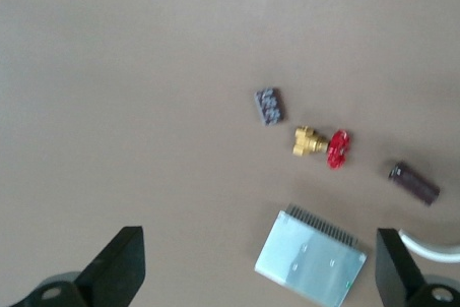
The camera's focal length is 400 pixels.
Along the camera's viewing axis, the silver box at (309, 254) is 21.2 inches out.
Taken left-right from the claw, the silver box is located 1.7 inches to the right.
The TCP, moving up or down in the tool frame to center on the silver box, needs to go 7.1 inches down.
